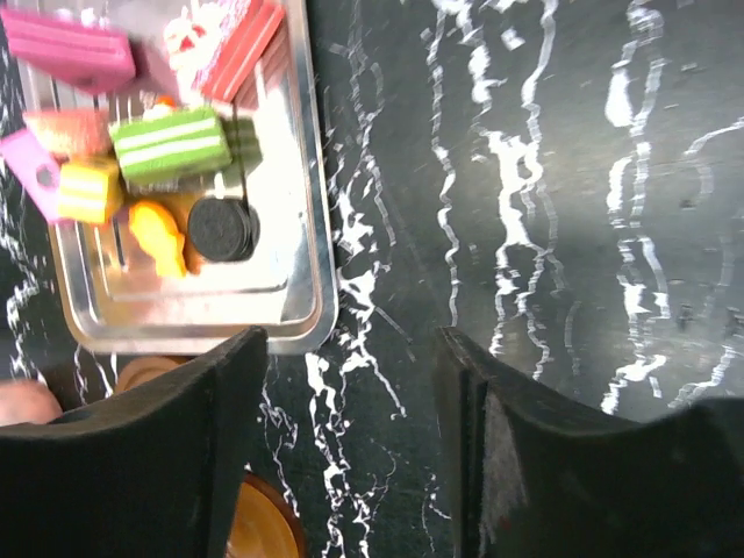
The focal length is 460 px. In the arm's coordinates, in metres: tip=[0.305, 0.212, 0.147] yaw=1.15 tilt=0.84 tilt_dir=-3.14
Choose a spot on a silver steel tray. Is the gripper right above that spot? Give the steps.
Silver steel tray: at (122, 308)
Where the gripper would land: (448, 283)
Gap right in the image: about -0.269 m
Gap up in the image: about -0.036 m
Image right, in the arm's axes = (cos(yaw), sin(yaw)) = (cos(1.15), sin(1.15)) = (0.408, 0.913)
Image up, in the arm's axes = (-sin(yaw), cos(yaw)) = (-0.913, 0.408)
Move = gap right * image right + gap up * image up = -0.269 * (0.408, 0.913) + (-0.036) * (-0.913, 0.408) = (-0.077, -0.260) m
New position = tip + move = (0.305, 0.212) + (-0.077, -0.260) = (0.228, -0.048) m
Length of the move = sqrt((-0.077)^2 + (-0.260)^2) = 0.271 m
Lined up (within 0.02 m)? 0.271 >= 0.02, so no
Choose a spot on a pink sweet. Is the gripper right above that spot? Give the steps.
Pink sweet: at (35, 167)
Where the gripper would land: (448, 283)
Gap right in the image: about -0.290 m
Gap up in the image: about 0.074 m
Image right, in the arm's axes = (cos(yaw), sin(yaw)) = (cos(1.15), sin(1.15)) = (0.408, 0.913)
Image up, in the arm's axes = (-sin(yaw), cos(yaw)) = (-0.913, 0.408)
Move = gap right * image right + gap up * image up = -0.290 * (0.408, 0.913) + 0.074 * (-0.913, 0.408) = (-0.186, -0.235) m
New position = tip + move = (0.305, 0.212) + (-0.186, -0.235) = (0.119, -0.023) m
Length of the move = sqrt((-0.186)^2 + (-0.235)^2) = 0.300 m
Lined up (within 0.02 m)? 0.300 >= 0.02, so no
